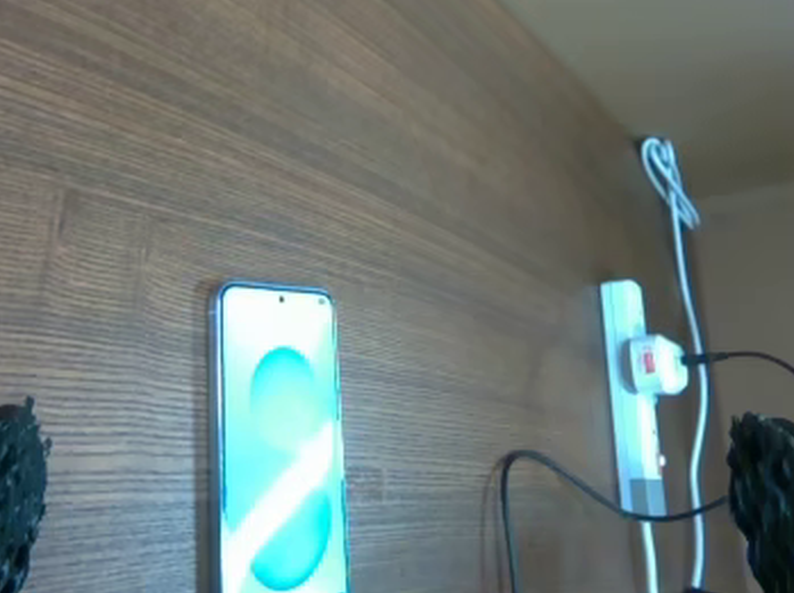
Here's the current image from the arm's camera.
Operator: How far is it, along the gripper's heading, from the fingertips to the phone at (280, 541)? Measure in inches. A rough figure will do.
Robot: 5
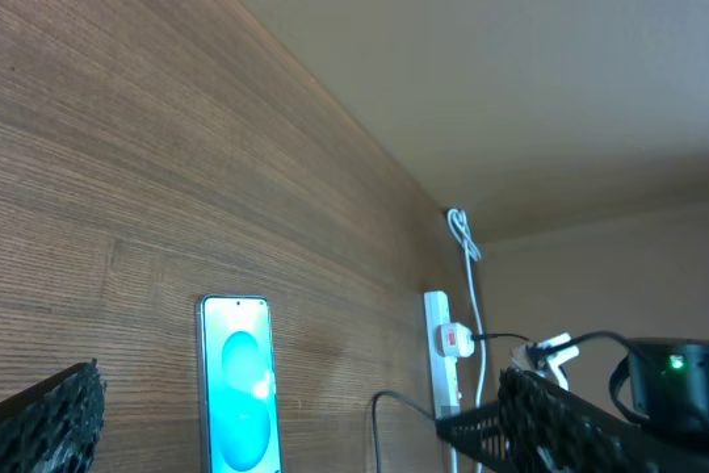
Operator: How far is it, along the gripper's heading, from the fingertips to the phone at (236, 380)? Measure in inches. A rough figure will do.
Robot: 6
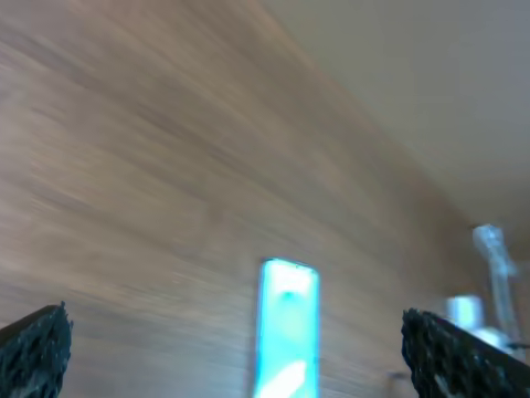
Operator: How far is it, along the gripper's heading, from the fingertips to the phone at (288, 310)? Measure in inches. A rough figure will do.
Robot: 7
